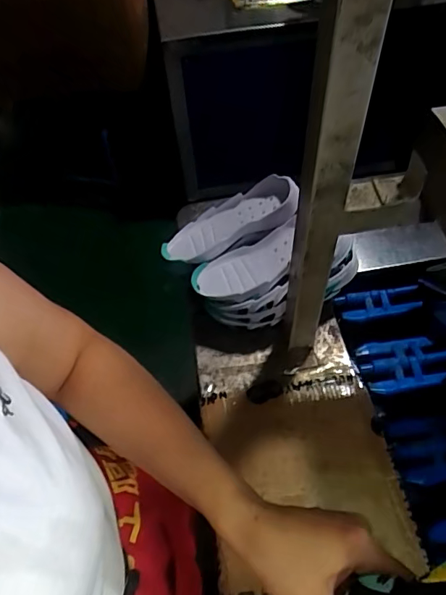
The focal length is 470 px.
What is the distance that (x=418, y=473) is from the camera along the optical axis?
26.30 inches

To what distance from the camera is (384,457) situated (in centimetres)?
62.5

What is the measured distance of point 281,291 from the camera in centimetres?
68.7

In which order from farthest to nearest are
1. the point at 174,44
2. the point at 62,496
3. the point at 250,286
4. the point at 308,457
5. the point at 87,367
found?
1. the point at 174,44
2. the point at 250,286
3. the point at 308,457
4. the point at 87,367
5. the point at 62,496

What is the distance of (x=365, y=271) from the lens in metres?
0.829

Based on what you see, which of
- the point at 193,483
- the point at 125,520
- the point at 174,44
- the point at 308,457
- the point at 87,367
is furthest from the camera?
the point at 174,44

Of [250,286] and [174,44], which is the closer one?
[250,286]

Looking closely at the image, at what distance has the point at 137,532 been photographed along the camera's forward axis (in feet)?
1.349

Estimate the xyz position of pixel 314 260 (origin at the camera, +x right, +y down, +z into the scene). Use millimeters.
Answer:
(109, -43, 552)

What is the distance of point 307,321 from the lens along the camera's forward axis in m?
0.659

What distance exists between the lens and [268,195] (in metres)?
0.756

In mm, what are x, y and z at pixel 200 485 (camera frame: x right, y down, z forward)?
(-16, 134, 333)

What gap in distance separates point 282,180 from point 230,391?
341 millimetres

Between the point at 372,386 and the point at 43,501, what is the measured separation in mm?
615

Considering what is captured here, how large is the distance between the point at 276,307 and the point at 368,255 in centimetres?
25.9

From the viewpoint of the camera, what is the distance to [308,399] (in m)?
0.693

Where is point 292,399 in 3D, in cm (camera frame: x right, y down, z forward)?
(10.4, 15.2, 69.5)

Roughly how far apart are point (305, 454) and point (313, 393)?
94 millimetres

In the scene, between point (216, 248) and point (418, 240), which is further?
point (418, 240)

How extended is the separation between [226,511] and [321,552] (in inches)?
2.62

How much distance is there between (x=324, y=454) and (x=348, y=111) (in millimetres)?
447

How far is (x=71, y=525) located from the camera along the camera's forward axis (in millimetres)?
234

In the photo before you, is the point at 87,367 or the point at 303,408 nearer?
the point at 87,367
